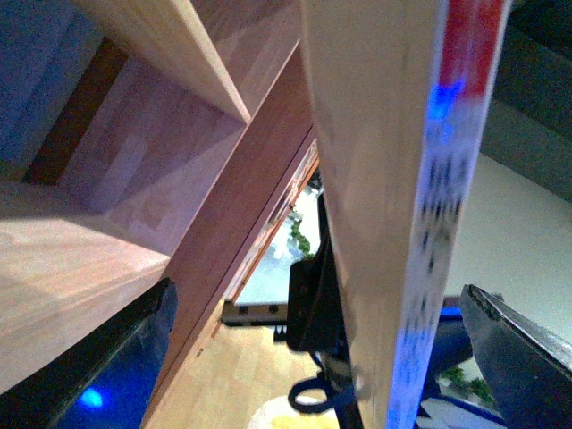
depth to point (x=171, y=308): 0.097 m
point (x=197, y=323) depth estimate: 0.799 m
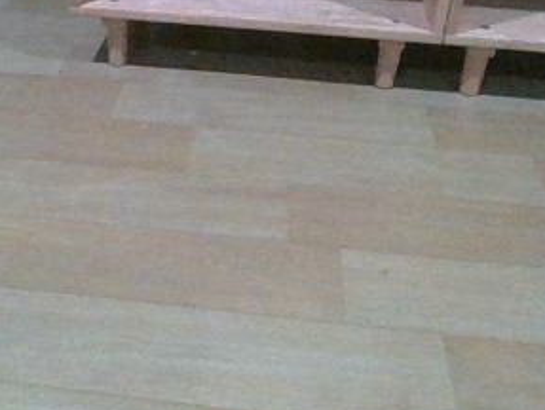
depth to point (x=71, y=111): 1.160 m
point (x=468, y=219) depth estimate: 1.022 m
